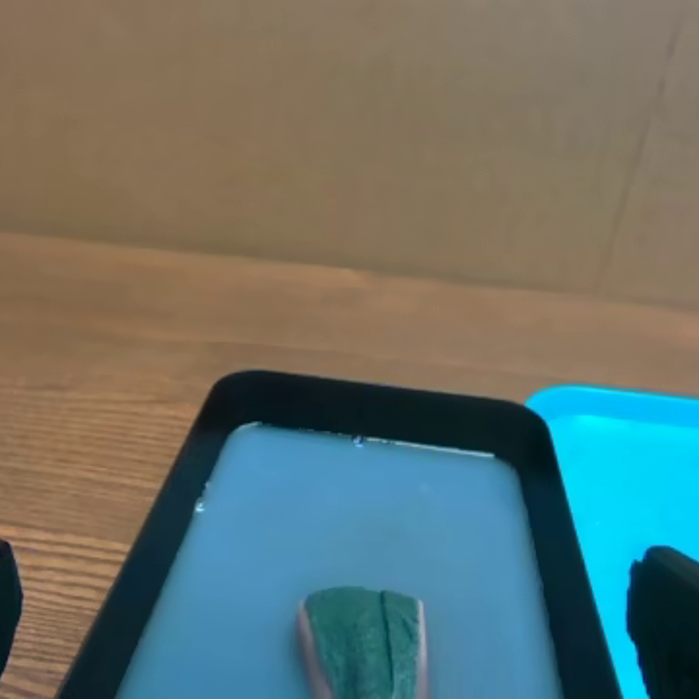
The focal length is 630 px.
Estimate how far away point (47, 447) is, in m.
0.37
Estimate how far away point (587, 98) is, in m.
0.53
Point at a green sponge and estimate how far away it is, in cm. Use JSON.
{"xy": [360, 624], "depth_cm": 24.5}
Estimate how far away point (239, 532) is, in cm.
31.2
